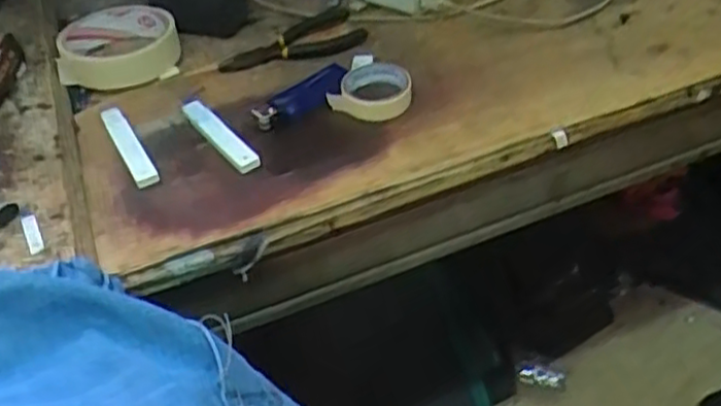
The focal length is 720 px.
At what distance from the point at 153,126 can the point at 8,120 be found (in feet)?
0.32

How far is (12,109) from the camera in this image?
0.50m

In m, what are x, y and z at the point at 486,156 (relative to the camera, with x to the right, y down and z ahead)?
(0.082, -0.030, 0.466)

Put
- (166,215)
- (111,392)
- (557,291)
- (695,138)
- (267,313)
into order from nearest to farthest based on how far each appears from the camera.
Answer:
(111,392)
(166,215)
(267,313)
(695,138)
(557,291)

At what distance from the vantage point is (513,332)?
47.16 inches

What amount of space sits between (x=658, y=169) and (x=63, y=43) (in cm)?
47.4

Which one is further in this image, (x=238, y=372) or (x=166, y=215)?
(x=166, y=215)

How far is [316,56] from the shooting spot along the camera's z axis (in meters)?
0.56

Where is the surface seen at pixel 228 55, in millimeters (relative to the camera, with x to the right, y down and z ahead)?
(-105, -118, 574)

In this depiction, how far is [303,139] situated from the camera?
0.49 m

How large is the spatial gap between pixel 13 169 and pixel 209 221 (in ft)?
0.44

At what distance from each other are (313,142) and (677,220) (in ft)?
3.65

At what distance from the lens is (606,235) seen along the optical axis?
139.5 cm

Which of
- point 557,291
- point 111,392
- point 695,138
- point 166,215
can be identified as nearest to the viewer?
point 111,392

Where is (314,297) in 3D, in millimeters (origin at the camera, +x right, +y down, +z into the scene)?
(-32, 66, 501)

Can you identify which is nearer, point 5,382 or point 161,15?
point 5,382

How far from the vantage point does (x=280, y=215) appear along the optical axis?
43.6 cm

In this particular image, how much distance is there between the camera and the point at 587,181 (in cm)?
54.1

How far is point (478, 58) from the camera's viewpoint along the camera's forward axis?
546 mm

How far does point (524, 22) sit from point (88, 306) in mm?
400

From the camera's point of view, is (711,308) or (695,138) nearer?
(695,138)

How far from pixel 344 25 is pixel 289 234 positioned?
0.22m

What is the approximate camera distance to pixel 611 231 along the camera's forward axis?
55.10 inches
